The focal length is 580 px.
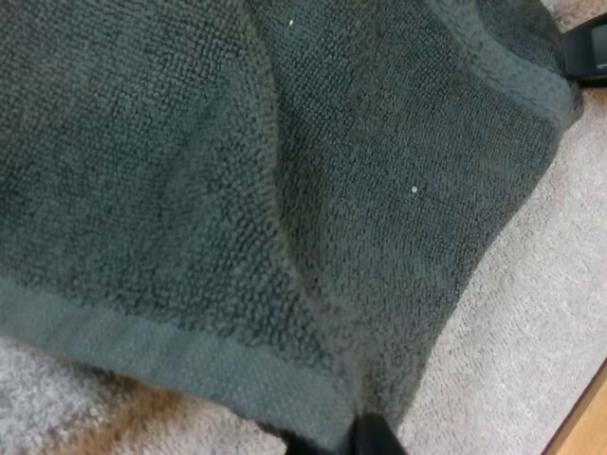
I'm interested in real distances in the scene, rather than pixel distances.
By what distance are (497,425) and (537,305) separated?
0.194ft

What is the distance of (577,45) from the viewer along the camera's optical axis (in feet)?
0.580

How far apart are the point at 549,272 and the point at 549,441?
78 millimetres

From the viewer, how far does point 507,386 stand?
25.8cm

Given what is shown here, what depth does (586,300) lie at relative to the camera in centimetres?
29.3

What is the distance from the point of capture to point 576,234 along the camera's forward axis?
29.2cm

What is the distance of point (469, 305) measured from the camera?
250mm

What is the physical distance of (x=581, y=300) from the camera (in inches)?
11.44

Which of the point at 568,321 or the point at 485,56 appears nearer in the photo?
the point at 485,56

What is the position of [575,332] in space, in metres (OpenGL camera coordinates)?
(0.128, -0.047, -0.286)

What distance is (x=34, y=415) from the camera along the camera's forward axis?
16.2cm

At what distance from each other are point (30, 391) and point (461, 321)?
0.542 ft

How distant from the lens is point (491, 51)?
16.9 centimetres

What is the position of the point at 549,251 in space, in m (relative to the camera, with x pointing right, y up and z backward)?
(0.113, -0.007, -0.281)

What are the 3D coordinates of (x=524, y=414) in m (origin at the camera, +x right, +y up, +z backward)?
(0.095, -0.080, -0.263)

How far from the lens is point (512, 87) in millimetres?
172

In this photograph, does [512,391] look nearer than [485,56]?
No

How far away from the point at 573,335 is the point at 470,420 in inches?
3.10

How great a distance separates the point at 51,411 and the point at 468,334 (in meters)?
0.163

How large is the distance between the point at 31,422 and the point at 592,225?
266 millimetres
